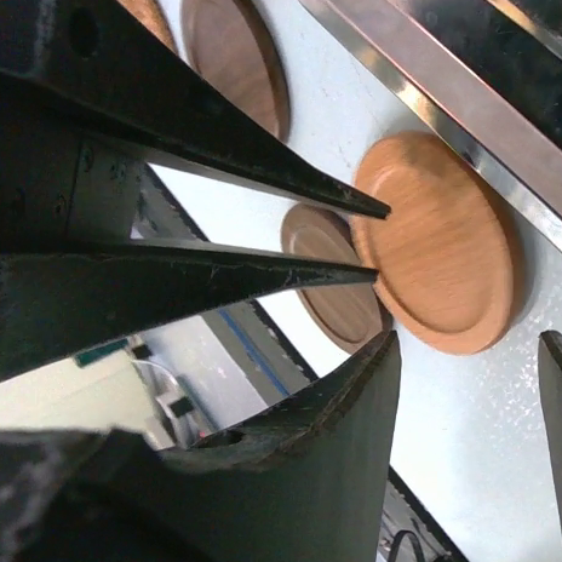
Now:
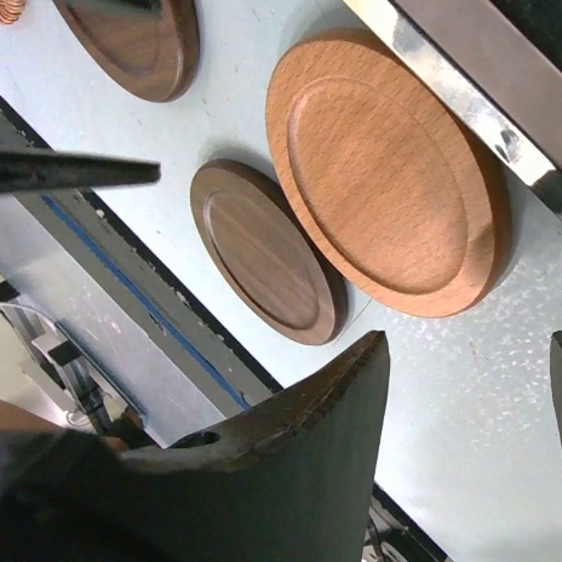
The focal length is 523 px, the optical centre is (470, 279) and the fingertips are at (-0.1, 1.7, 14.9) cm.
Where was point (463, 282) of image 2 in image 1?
[487, 321]
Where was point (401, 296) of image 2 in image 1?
[440, 336]
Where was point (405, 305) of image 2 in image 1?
[443, 344]
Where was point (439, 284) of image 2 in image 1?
[468, 325]
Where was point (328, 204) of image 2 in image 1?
[390, 257]
